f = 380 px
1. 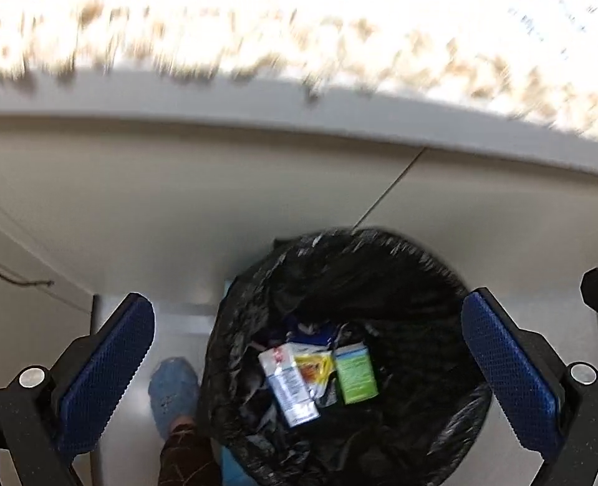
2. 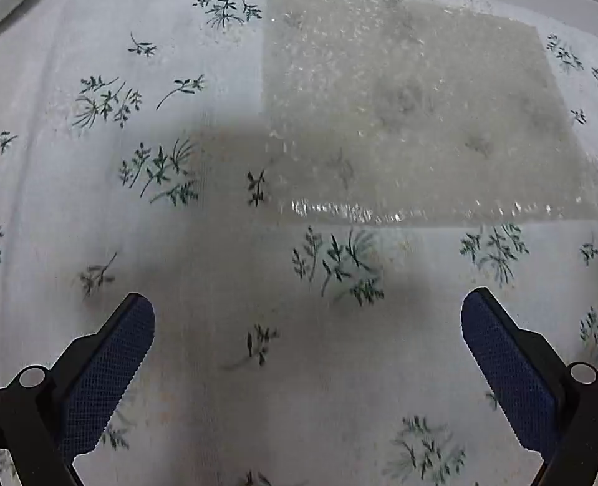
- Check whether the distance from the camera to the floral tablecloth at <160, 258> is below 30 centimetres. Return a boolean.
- True
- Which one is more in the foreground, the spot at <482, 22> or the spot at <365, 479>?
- The spot at <365, 479>.
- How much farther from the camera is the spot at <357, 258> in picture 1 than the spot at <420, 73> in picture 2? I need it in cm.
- 17.1 centimetres.
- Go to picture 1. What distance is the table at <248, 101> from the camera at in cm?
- Around 16.9 centimetres.
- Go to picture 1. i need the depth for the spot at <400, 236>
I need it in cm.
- Around 38.7 centimetres.
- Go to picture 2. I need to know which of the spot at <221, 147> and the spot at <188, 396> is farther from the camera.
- The spot at <221, 147>.
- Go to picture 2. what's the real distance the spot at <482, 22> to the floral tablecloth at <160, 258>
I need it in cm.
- Around 27.8 centimetres.
